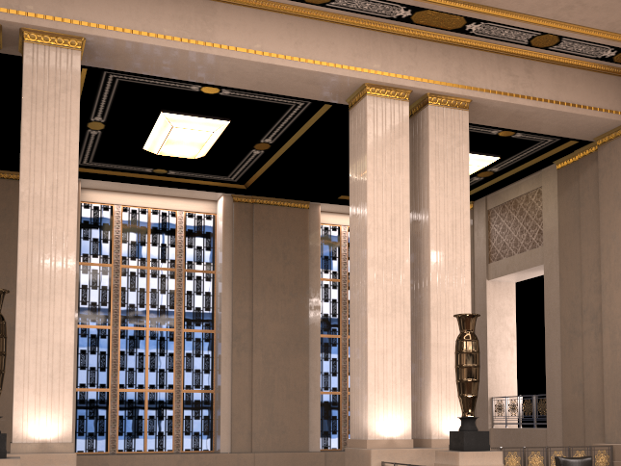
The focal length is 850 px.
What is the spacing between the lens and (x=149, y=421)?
18.1m

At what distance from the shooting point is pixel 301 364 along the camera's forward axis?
18.8 meters

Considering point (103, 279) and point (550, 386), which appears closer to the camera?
point (550, 386)

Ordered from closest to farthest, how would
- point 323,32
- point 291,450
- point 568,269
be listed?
point 323,32 → point 568,269 → point 291,450

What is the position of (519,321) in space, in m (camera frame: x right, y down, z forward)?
(5.42, 2.27, 21.74)

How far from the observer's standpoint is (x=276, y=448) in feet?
59.7

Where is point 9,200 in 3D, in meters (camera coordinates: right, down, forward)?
(-6.01, -0.61, 17.49)

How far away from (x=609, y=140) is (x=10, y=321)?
38.7 ft

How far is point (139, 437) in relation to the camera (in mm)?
17923

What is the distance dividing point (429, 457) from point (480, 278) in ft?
25.1

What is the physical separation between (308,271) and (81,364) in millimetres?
5348

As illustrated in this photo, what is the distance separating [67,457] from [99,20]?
565cm

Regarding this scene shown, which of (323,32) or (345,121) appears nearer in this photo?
(323,32)

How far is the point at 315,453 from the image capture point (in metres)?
18.1

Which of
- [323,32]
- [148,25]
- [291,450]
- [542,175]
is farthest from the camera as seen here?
[291,450]

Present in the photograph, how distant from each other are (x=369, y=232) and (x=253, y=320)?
6720mm

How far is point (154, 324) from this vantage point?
60.9ft

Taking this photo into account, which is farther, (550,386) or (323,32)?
(550,386)

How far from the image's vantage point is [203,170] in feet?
58.8

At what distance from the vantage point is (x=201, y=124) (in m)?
14.9

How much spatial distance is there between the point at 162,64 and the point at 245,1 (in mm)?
1454

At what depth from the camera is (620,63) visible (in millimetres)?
14310

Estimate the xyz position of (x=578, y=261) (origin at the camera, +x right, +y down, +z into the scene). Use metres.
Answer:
(4.94, 0.52, 15.57)
